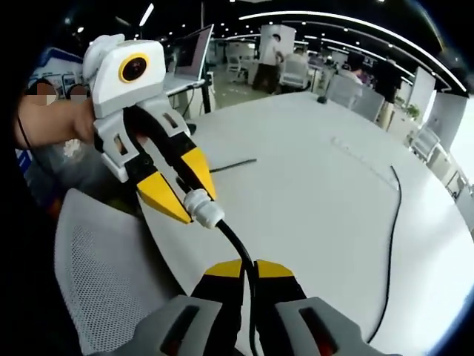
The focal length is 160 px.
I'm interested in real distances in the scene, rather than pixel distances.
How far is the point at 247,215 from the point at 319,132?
1.398ft

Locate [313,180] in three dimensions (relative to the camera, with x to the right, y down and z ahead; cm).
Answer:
(16.8, -1.0, 34.7)

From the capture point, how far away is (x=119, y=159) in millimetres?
99

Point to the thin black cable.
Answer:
[236, 240]

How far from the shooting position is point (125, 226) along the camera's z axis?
0.805ft

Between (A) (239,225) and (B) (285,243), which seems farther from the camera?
(A) (239,225)

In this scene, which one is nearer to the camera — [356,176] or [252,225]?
[252,225]

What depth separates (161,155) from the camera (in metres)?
0.408

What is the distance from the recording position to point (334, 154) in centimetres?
41.9

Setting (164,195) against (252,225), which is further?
(252,225)

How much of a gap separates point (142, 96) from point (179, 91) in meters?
0.432

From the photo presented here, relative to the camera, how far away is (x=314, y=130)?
20.23 inches

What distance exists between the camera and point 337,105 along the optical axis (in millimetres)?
798

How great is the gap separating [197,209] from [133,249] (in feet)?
0.745

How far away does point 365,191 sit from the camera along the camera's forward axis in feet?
1.052

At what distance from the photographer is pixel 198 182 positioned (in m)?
0.127

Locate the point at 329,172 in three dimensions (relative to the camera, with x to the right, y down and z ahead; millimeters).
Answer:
(227, -30, 366)

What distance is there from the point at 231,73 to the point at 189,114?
9.228 ft
